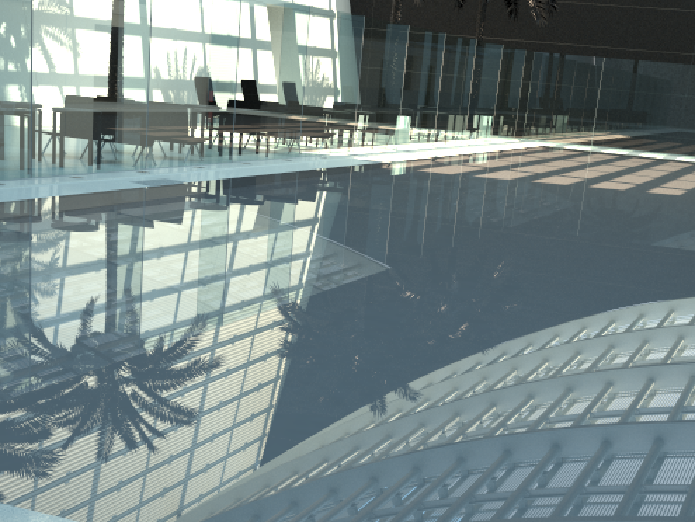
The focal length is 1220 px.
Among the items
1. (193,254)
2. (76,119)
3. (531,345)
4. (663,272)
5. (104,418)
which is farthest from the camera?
(76,119)

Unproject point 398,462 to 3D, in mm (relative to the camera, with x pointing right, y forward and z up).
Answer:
(229, 5465, -901)

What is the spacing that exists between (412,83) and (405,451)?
2407cm

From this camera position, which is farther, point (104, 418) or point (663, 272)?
point (663, 272)

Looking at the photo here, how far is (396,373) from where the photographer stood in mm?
7179

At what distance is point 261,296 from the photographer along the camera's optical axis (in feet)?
30.4

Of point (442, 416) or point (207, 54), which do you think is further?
point (207, 54)

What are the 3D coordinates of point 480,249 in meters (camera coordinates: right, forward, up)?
(1.40, 13.15, 0.11)

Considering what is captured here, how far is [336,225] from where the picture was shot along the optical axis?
46.2ft

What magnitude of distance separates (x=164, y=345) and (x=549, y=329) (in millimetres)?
3055

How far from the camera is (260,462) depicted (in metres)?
5.29

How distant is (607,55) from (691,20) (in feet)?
8.75

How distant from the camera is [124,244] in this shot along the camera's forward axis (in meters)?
11.2

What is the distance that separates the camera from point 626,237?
15.5 m

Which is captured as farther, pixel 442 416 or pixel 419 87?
pixel 419 87

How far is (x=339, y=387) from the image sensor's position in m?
6.72

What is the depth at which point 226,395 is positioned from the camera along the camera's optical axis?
636 centimetres

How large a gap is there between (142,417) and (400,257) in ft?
21.0

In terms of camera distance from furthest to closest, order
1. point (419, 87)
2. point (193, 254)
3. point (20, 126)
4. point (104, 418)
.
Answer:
point (419, 87) > point (20, 126) > point (193, 254) > point (104, 418)

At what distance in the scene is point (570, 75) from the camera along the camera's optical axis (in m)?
39.8

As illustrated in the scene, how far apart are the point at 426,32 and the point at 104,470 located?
25.5 m

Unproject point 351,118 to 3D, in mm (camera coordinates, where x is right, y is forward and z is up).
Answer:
(80, 25863, 2813)

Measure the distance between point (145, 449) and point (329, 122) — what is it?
1974cm
